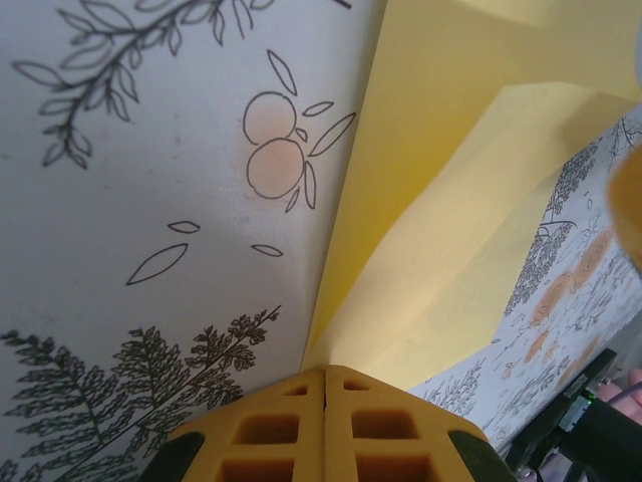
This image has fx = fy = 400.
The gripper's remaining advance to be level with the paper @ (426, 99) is 0.009 m.
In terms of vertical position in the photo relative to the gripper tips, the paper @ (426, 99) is further up.
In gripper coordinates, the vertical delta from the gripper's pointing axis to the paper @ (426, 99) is 0.064 m up.
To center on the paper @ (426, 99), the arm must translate right.
